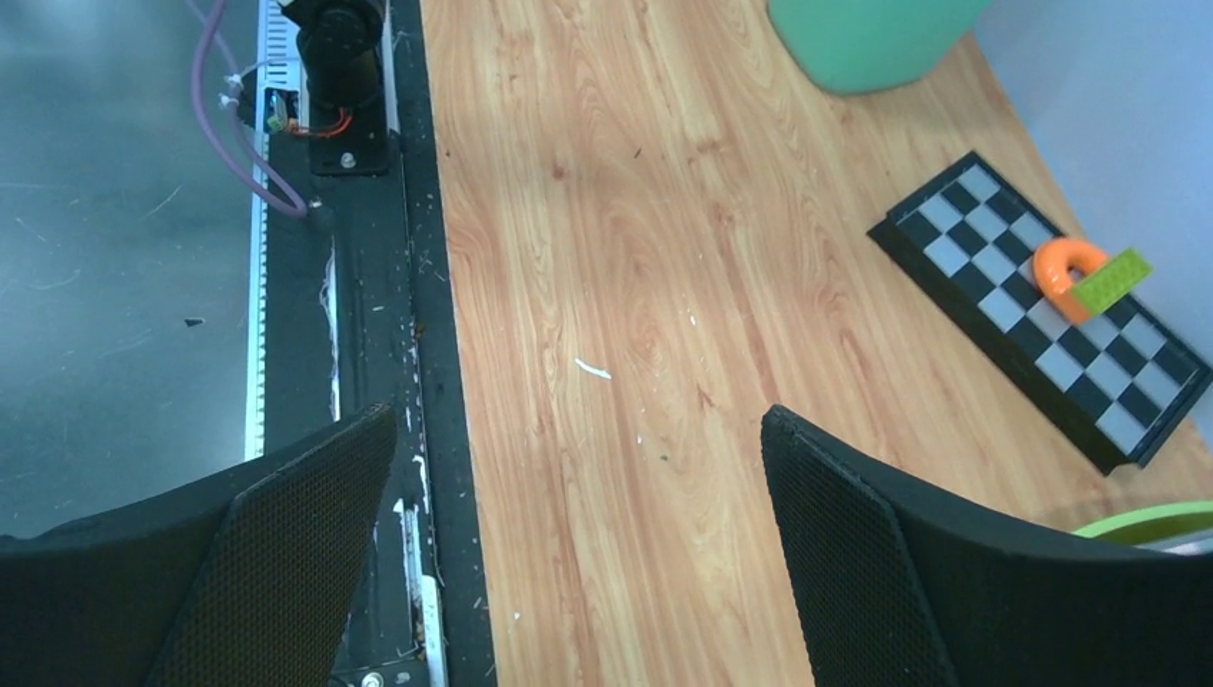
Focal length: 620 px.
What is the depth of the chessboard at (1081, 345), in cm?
55.6
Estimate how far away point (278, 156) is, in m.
0.562
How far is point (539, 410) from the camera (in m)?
0.508
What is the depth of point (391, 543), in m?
0.449
